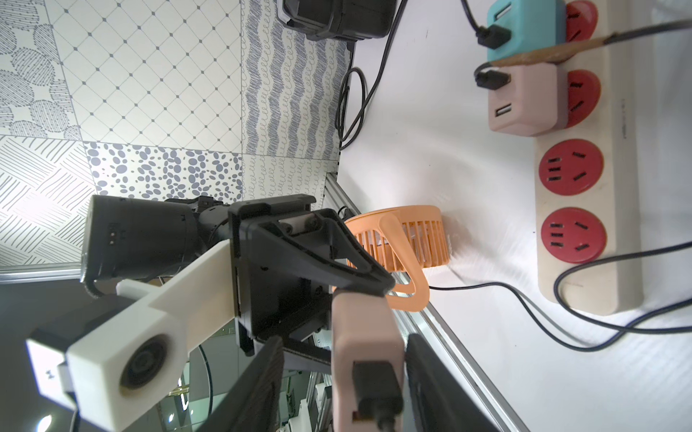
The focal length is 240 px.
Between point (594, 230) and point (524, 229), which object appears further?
point (524, 229)

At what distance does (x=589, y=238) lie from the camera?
16.1 centimetres

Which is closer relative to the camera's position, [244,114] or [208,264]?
[208,264]

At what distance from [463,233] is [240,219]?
253 mm

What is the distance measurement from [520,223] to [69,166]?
2.924ft

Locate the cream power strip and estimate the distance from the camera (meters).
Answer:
(584, 269), 0.165 meters

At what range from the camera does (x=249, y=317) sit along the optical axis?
0.153 metres

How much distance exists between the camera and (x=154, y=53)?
21.10 inches

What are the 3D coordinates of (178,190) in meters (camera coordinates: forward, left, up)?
(0.669, 0.453, 0.055)

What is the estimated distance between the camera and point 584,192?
166 mm

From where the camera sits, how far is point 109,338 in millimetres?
95

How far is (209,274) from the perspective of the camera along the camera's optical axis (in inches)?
5.68

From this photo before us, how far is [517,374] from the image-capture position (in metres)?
0.236

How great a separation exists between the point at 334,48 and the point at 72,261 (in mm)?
899

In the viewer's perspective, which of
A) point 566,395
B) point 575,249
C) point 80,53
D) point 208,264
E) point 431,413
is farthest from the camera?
point 80,53

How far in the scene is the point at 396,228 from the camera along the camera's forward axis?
252 mm

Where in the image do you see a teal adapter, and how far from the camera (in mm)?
(524, 30), 155 mm

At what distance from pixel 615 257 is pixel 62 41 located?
869 millimetres

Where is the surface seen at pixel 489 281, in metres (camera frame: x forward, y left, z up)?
(0.261, -0.159, -0.070)
